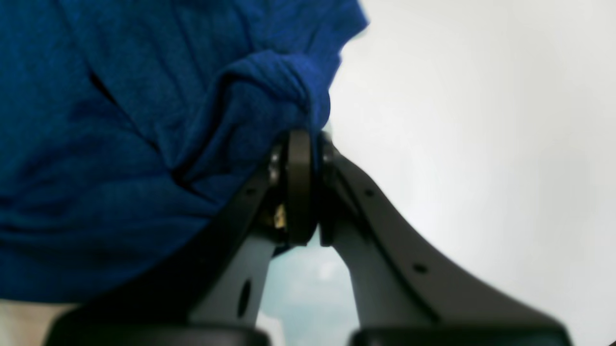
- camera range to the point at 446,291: 0.050 metres
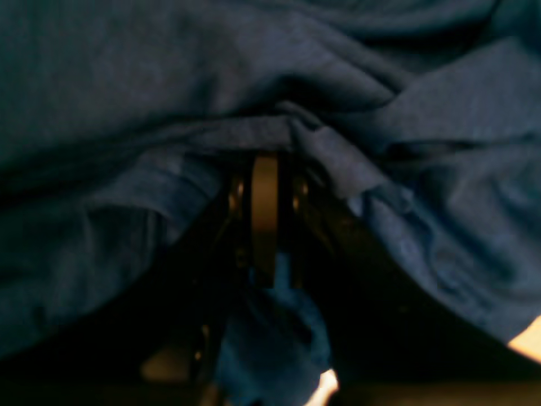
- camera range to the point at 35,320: 0.108 metres
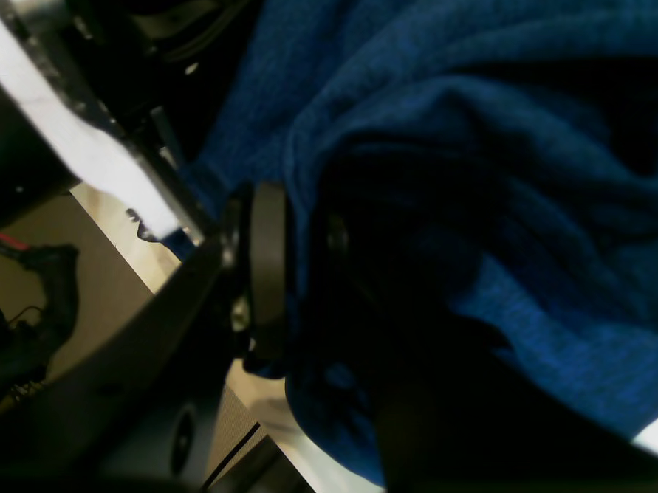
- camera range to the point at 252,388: 0.228 metres
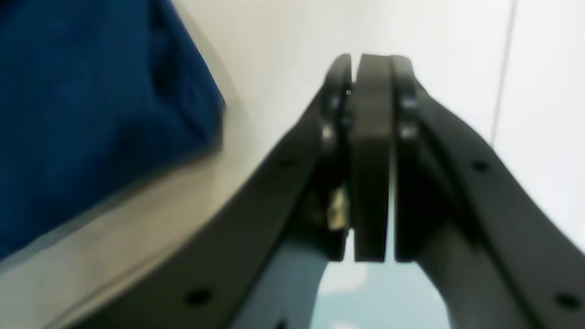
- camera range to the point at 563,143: 0.195 metres
